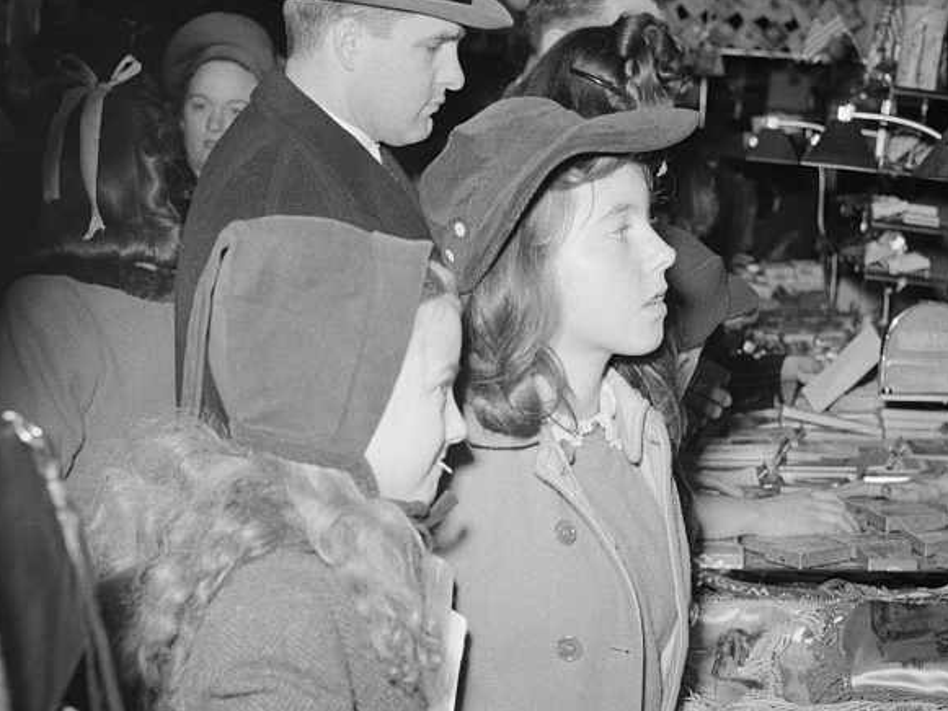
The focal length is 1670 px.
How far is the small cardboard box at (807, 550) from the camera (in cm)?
304.5
